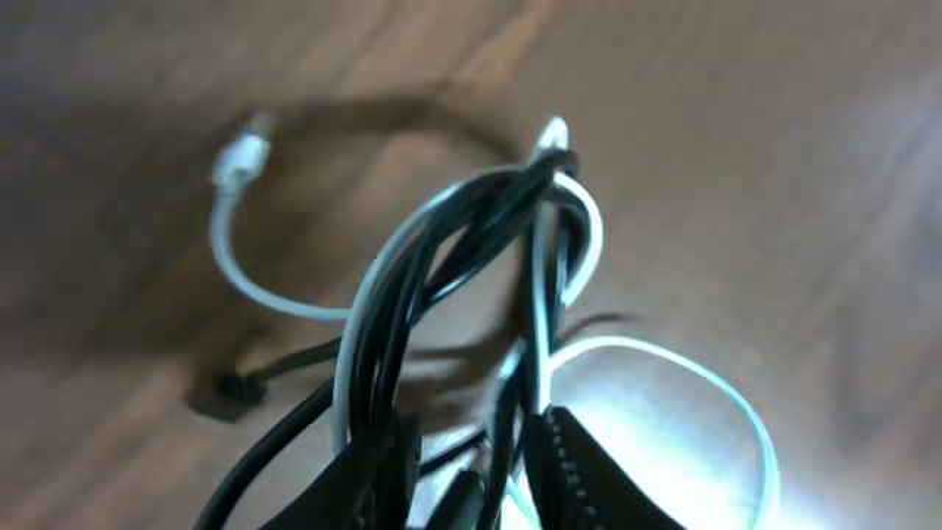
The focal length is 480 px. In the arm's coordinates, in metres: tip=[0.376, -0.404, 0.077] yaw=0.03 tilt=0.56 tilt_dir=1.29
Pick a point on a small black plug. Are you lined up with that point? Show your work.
Small black plug: pixel (228, 393)
Where the gripper would land: (428, 375)
Offset right in the picture ≈ -0.066 m
Offset up in the picture ≈ -0.005 m
Picture right, in the arm's axes = (cos(yaw), sin(yaw)) = (cos(0.03), sin(0.03)) = (1.000, 0.030)
Picture up, in the arm's axes = (-sin(yaw), cos(yaw)) = (-0.030, 1.000)
Move = offset right * picture right + offset up * picture up = -0.066 * (1.000, 0.030) + (-0.005) * (-0.030, 1.000) = (-0.066, -0.007) m
Target = tip + move = (0.376, -0.404) + (-0.066, -0.007) = (0.310, -0.411) m
Distance to move = sqrt((-0.066)^2 + (-0.007)^2) = 0.066 m
Lined up (within 0.02 m)? 0.066 >= 0.02, so no
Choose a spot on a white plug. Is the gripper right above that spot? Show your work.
White plug: pixel (237, 152)
Where the gripper would land: (428, 375)
Offset right in the picture ≈ -0.067 m
Offset up in the picture ≈ 0.076 m
Picture right, in the arm's axes = (cos(yaw), sin(yaw)) = (cos(0.03), sin(0.03)) = (1.000, 0.030)
Picture up, in the arm's axes = (-sin(yaw), cos(yaw)) = (-0.030, 1.000)
Move = offset right * picture right + offset up * picture up = -0.067 * (1.000, 0.030) + 0.076 * (-0.030, 1.000) = (-0.069, 0.074) m
Target = tip + move = (0.376, -0.404) + (-0.069, 0.074) = (0.307, -0.330) m
Distance to move = sqrt((-0.069)^2 + 0.074^2) = 0.101 m
Lined up (within 0.02 m)? 0.101 >= 0.02, so no
